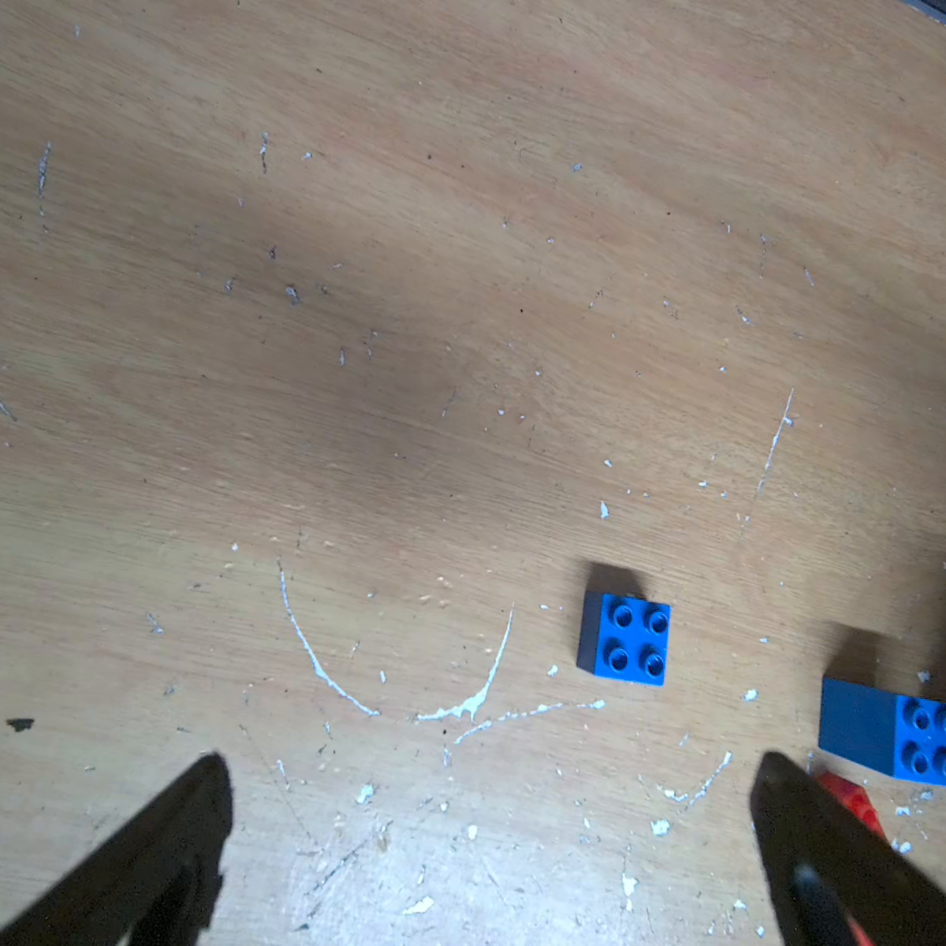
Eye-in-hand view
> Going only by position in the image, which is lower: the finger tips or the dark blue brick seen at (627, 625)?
the finger tips
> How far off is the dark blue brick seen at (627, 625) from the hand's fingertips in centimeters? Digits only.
14.2
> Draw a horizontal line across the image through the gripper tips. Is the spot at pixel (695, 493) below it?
no
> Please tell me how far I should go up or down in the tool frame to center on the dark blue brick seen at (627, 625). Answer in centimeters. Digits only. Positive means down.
6.4
